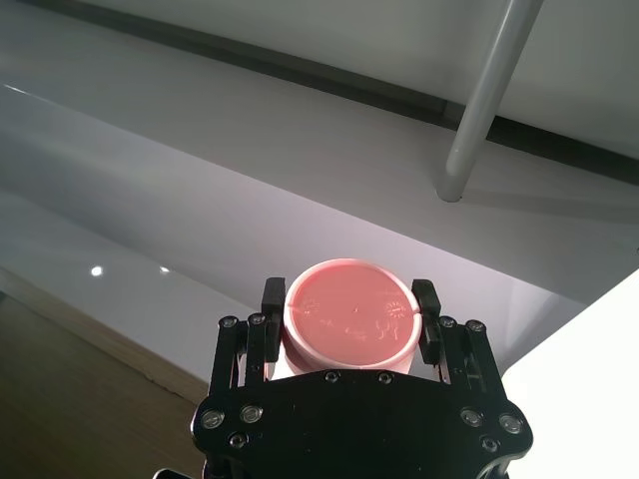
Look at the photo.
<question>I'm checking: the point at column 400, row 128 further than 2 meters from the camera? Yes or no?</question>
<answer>no</answer>
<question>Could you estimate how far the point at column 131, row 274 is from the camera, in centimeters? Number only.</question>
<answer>125.0</answer>
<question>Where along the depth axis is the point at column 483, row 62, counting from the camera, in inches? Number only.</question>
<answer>22.8</answer>
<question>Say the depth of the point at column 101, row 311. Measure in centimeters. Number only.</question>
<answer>116.5</answer>
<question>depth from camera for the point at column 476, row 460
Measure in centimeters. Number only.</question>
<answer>9.6</answer>
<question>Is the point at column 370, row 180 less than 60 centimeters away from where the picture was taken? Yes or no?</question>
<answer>no</answer>
